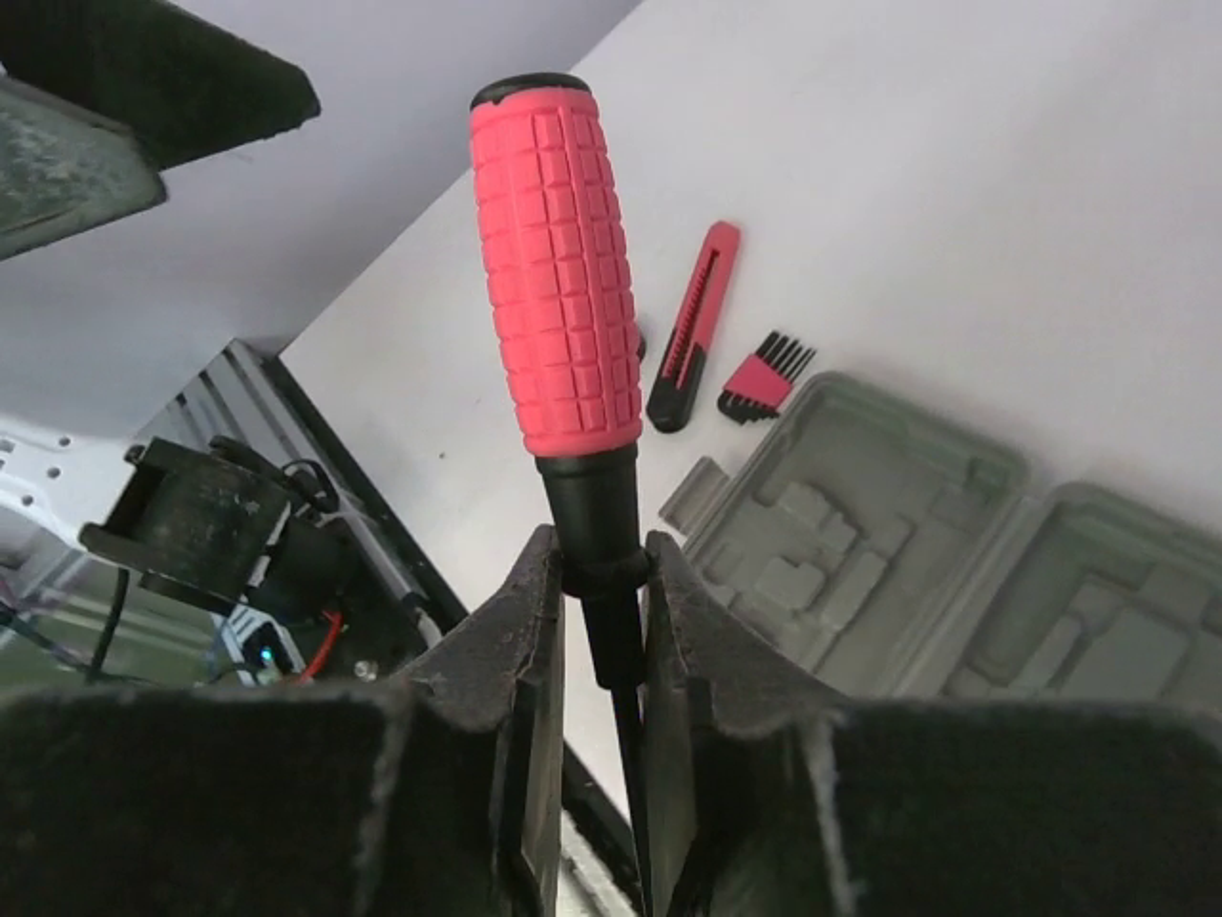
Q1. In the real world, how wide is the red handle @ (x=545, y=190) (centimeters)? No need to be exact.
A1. ~2 cm

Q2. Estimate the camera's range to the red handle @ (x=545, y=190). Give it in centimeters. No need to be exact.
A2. ~10 cm

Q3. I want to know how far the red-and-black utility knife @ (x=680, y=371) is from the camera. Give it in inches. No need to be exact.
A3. ~18 in

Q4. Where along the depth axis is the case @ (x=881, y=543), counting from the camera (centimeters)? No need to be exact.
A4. ~36 cm

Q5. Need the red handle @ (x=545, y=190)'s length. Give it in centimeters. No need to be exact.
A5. ~5 cm

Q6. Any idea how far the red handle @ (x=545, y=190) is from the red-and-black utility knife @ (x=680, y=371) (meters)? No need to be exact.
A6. ~0.35 m

